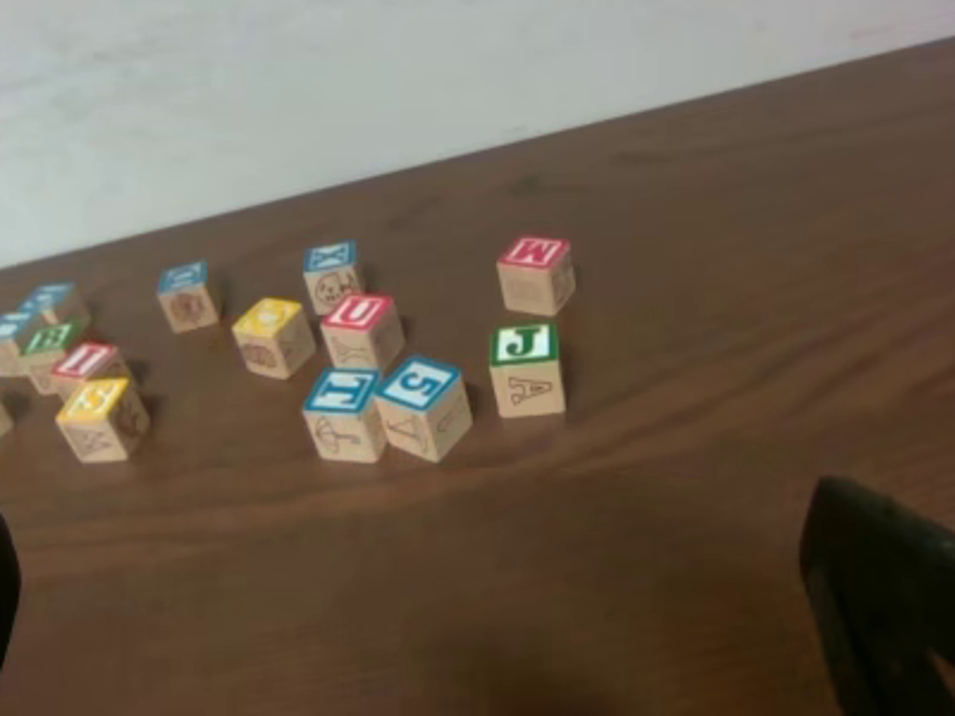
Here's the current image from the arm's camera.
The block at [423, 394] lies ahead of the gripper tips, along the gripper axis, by two hundred thirteen millimetres.
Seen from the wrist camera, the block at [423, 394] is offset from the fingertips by thirteen millimetres to the right.
